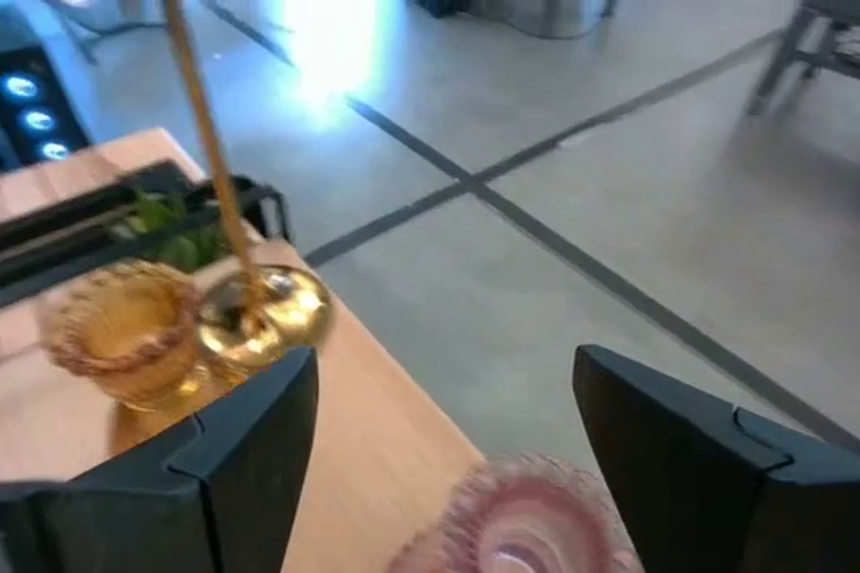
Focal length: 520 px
**In a top-to-bottom list of what's in the photo, would the small green plant at [192, 248] be placed after the brass stick at [217, 149]?
A: no B: yes**
B

**If the gripper closed right now aiming at the scalloped cup at [120, 333], on which side of the scalloped cup at [120, 333], from the camera's view, would the gripper close, left or right?
A: right B: left**
A

**Plotting raw top-origin pixel (x, y) centers on a standard y-up chart, which point sits nearer the chart's bottom, the scalloped cup at [120, 333] or the brass stick at [217, 149]?
A: the scalloped cup B: the brass stick**
B

**If a torch held at the camera lights two identical objects, which ends up lit more weakly, the small green plant at [192, 248] or the brass stick at [217, 149]?
A: the small green plant B: the brass stick**
A

